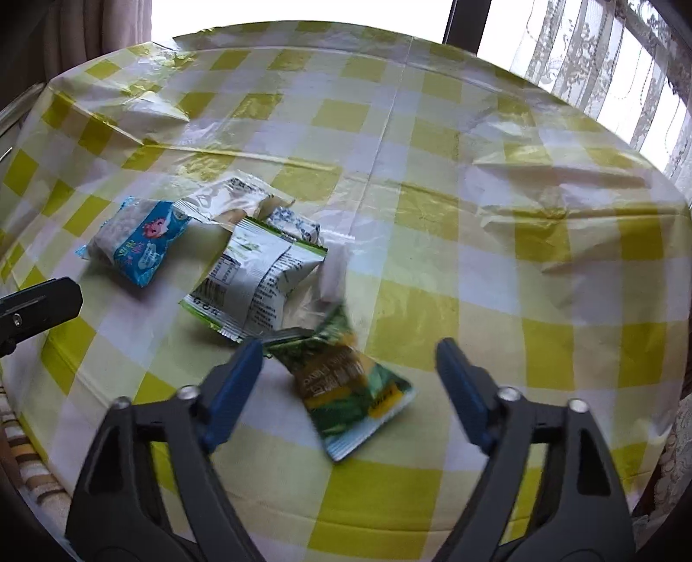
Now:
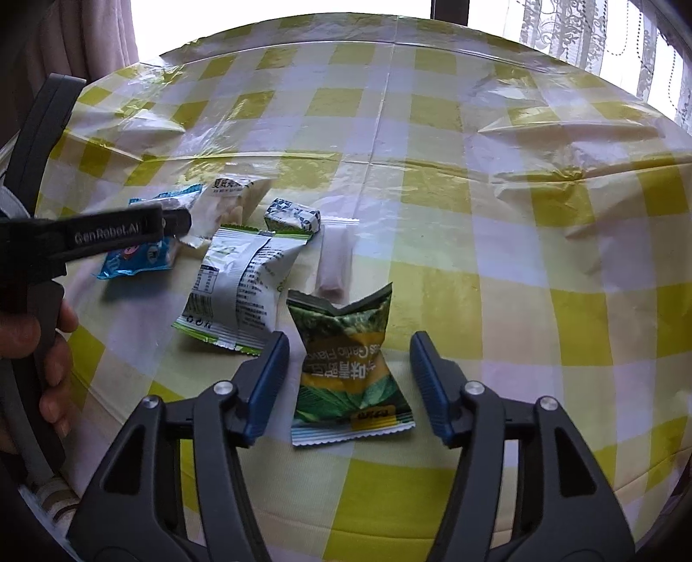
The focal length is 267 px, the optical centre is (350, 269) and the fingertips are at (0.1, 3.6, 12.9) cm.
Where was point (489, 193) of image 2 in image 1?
[476, 223]
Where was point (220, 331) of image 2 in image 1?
[226, 320]
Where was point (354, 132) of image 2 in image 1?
[356, 148]
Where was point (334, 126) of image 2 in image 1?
[337, 139]
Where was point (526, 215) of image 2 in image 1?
[507, 247]
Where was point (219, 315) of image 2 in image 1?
[230, 306]
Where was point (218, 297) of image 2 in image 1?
[235, 291]
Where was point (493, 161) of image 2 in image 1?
[484, 193]
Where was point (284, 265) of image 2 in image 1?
[300, 276]
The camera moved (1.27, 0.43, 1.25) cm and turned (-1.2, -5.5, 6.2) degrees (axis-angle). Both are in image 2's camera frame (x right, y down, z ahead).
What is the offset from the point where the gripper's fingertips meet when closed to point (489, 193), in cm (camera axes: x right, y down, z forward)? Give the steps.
Match in image 1: (476, 223)
Lens distortion: too large to triangulate
Estimated depth: about 19.2 cm
Right of the camera: about 11.4 cm
Down from the camera: about -6.3 cm
Offset = (right, down, depth) - fingertips = (11.4, -6.3, 19.2) - (0.1, 3.6, 12.9) = (11.3, -9.9, 6.3) cm
Between the fingers? no
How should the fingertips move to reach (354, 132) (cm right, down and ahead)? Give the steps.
Match in image 1: (356, 148)
Lens distortion: small
Without the rotation = (356, 148) rotated by (1.2, 5.5, -6.2) degrees = (368, 139)
Shift in x = 368 - 354 = 14 px
Pixels from centre = 368 - 350 = 18 px
Depth = (focal length * move right - pixels from centre * move ahead) / shift = (267 * 1.27 - 18 * 1.25) / 14 = (339.09 - 22.5) / 14 = 316.59 / 14 = 22.6 cm
Right of the camera: about 0.4 cm
Down from the camera: about -12.8 cm
Offset = (right, down, depth) - fingertips = (0.4, -12.8, 22.6) - (0.1, 3.6, 12.9) = (0.3, -16.4, 9.7) cm
Between the fingers? no
